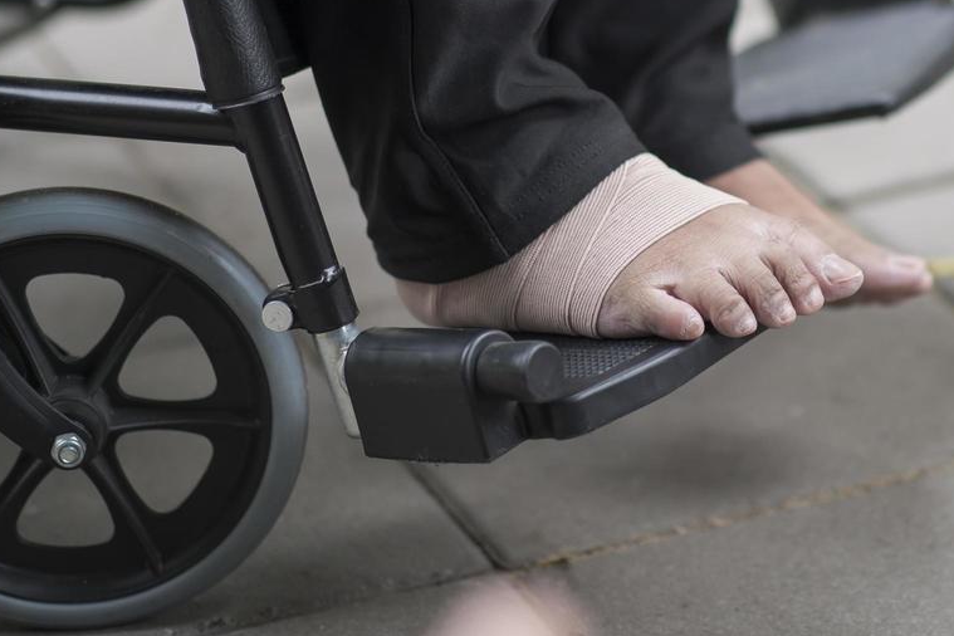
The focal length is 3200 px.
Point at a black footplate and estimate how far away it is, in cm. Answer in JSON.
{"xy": [503, 389], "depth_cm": 133.5}
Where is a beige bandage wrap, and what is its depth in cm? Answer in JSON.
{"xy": [586, 250], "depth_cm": 141.8}
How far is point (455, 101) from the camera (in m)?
1.388
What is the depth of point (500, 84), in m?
1.395
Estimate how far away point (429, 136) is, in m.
1.389
